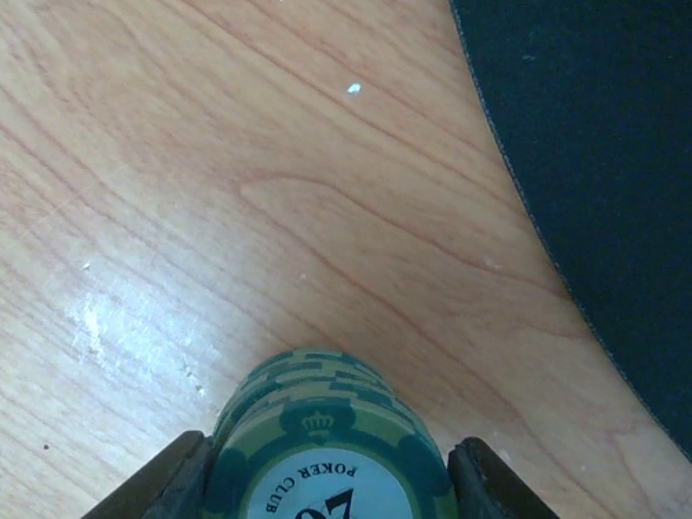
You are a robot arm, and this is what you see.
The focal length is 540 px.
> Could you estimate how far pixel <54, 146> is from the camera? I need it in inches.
About 4.3 inches
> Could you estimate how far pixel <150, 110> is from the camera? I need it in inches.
About 4.3 inches
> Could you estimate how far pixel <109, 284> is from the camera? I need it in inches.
About 4.5 inches
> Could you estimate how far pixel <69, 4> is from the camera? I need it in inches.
About 4.2 inches
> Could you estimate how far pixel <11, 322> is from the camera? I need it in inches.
About 4.5 inches
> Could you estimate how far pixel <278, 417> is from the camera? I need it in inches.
About 3.1 inches
